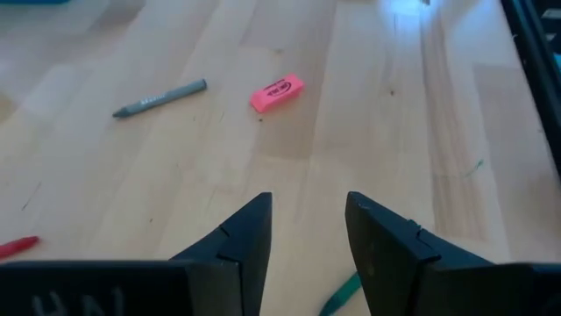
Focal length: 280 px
Would pulling the grey crayon seen at (195, 87) toward the pink eraser mean dragging it to the right in the image? Return JSON. Answer: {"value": "yes"}
To pass between the grey crayon seen at (195, 87) and the pink eraser without going around either, which side of the pink eraser should the fingers skim past, left or right? Return JSON. Answer: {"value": "left"}
To get the grey crayon seen at (195, 87) sharp after focusing on the dark green crayon seen at (347, 290), would the focus have to move farther out? Return JSON. Answer: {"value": "yes"}
If both were identical tools, which would look larger to this wrist camera, the pink eraser or the dark green crayon seen at (347, 290)? Return JSON. Answer: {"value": "the dark green crayon"}
